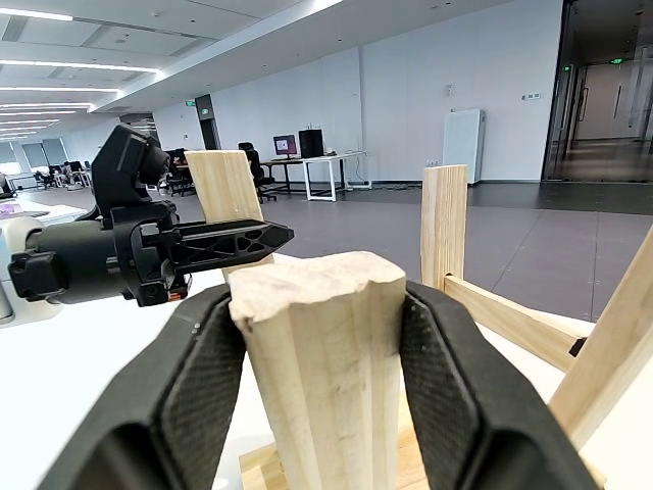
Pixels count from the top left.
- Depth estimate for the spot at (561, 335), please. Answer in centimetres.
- 19.4 cm
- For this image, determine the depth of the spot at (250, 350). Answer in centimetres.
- 8.0 cm
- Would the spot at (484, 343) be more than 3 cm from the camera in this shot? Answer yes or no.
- yes
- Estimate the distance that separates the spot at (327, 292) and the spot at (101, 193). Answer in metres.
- 0.169 m
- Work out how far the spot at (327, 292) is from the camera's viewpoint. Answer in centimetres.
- 8.0 cm
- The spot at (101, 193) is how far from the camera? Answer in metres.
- 0.178 m
